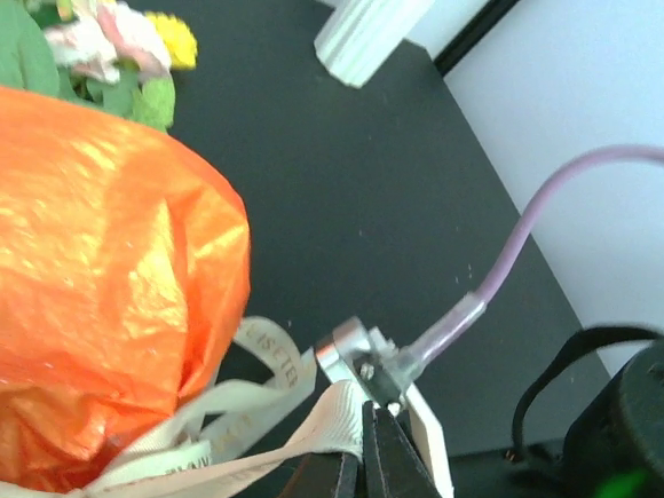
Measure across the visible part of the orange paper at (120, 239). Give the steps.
Actual size ≈ 14.8 cm
Edge pixels: (120, 119), (120, 450)
Apparent size = 450 − 119 = 331 px
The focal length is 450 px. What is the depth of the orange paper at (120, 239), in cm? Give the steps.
Distance = focal length × actual size ÷ apparent size = 450 × 14.8 ÷ 331 = 20.1 cm
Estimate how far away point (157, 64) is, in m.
0.310
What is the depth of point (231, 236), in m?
0.236
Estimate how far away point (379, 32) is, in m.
0.511
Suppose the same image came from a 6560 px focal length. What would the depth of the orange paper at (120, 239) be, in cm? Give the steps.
Distance = focal length × actual size ÷ apparent size = 6560 × 14.8 ÷ 331 = 293.3 cm
